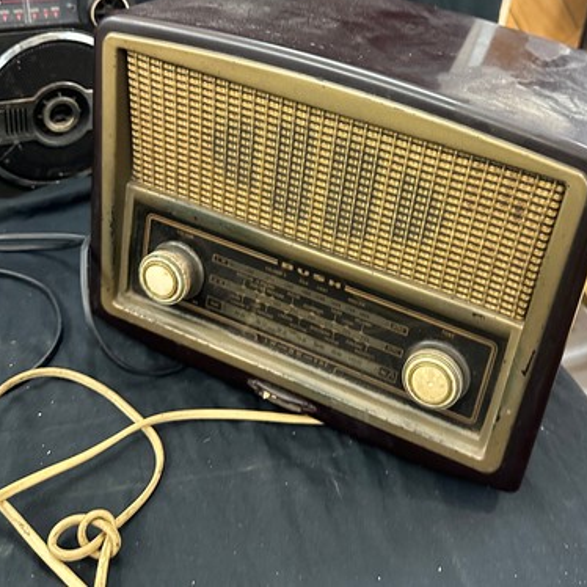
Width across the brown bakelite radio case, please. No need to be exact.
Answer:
The estimated width of the brown bakelite radio case is 0.33 meters.
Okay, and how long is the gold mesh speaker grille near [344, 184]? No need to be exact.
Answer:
The estimated length of the gold mesh speaker grille near [344, 184] is 0.27 meters.
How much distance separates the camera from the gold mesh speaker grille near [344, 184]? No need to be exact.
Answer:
The gold mesh speaker grille near [344, 184] has a depth from the camera of 0.69 meters.
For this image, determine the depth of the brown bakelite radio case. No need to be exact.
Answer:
The image puts the brown bakelite radio case at a depth of 0.70 meters.
